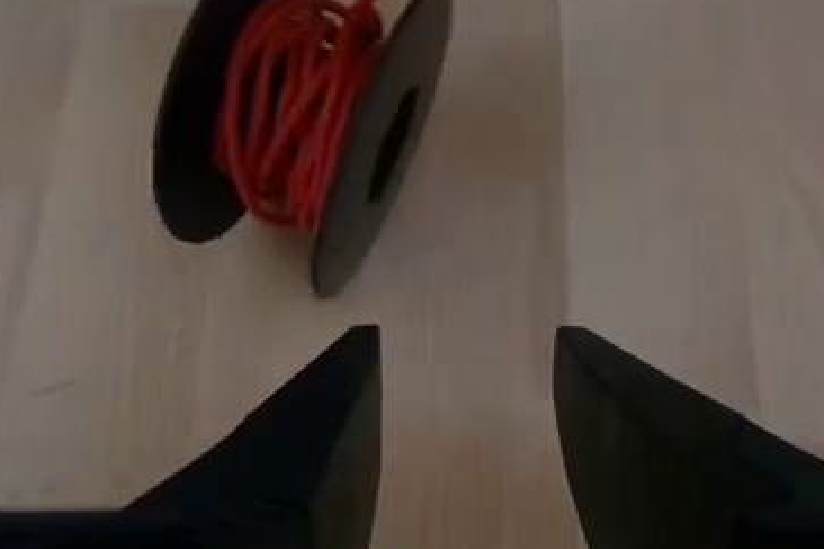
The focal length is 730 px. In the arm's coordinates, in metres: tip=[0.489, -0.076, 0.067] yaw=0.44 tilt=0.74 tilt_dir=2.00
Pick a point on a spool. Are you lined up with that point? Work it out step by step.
Spool: pixel (309, 109)
Where the gripper would land if lowered vertically: (448, 420)
Gap right in the image ≈ -0.027 m
Gap up in the image ≈ 0.048 m
Image right, in the arm's axes = (cos(yaw), sin(yaw)) = (cos(0.44), sin(0.44)) = (0.905, 0.426)
Image up, in the arm's axes = (-sin(yaw), cos(yaw)) = (-0.426, 0.905)
Move = gap right × image right + gap up × image up = -0.027 × (0.905, 0.426) + 0.048 × (-0.426, 0.905) = (-0.045, 0.032) m
New position = tip + move = (0.489, -0.076) + (-0.045, 0.032) = (0.444, -0.044) m
Length of the move = √((-0.045)² + 0.032²) = 0.055 m
Lined up (within 0.02 m)? 0.055 ≥ 0.02, so no
